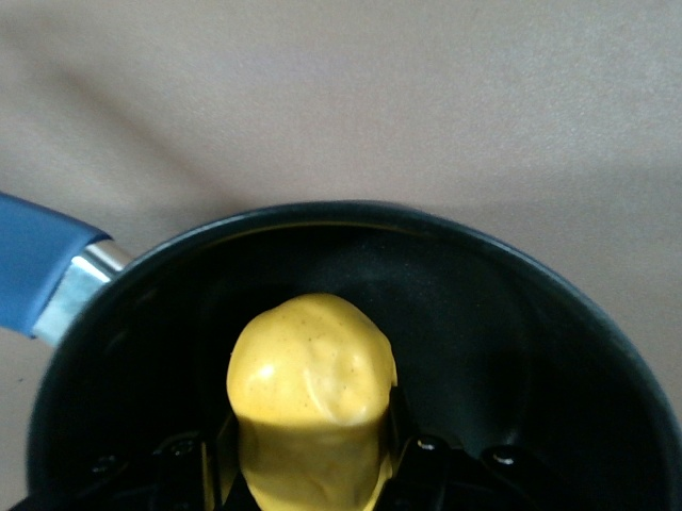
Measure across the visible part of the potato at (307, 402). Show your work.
True size ≈ 5.1 cm
Opposite edges: (230, 402), (389, 402)
Size in the image = 389 - 230 = 159 px
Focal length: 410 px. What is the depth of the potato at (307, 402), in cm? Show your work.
Depth = focal length × true size / size in the image = 410 × 5.1 / 159 = 13.2 cm
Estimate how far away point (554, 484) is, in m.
0.095
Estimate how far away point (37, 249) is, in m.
0.105
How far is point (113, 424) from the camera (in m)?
0.134
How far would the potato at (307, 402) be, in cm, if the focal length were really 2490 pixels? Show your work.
Depth = focal length × true size / size in the image = 2490 × 5.1 / 159 = 79.9 cm
